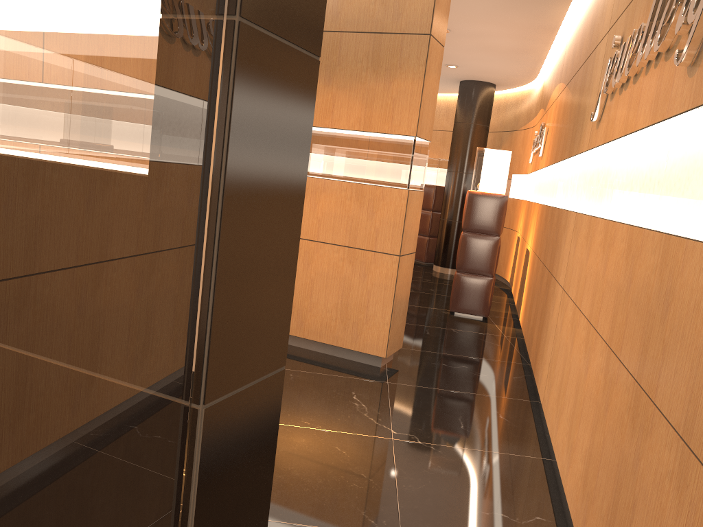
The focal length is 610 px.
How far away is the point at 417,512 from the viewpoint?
2837mm

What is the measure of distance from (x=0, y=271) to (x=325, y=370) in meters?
3.99

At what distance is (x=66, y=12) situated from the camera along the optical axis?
2.73ft

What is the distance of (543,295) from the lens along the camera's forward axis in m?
5.09

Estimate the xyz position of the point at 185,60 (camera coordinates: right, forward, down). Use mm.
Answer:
(-317, 1160, -388)

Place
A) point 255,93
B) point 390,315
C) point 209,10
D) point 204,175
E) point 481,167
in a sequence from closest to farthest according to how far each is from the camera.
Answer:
point 209,10 → point 204,175 → point 255,93 → point 390,315 → point 481,167

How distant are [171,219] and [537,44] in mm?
7062

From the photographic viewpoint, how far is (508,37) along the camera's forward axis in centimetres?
712

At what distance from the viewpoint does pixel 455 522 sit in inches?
110

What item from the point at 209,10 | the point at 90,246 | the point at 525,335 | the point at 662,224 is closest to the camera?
the point at 90,246

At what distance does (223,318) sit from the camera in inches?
56.7

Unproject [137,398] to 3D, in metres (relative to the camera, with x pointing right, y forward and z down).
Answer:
(-0.41, 1.18, 0.26)

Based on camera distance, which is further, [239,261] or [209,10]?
[239,261]

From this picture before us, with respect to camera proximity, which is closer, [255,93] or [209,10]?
[209,10]

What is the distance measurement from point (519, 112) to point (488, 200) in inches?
160

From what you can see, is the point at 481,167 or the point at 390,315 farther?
the point at 481,167

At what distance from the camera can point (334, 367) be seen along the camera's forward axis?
480cm

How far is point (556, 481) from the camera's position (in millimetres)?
3331

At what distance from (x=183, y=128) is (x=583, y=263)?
2798 millimetres

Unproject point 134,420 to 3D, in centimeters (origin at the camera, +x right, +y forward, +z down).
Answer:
(-42, 118, 31)

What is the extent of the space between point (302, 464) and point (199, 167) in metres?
2.25

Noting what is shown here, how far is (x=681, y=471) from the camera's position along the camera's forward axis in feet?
5.17

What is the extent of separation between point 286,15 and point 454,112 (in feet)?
36.4
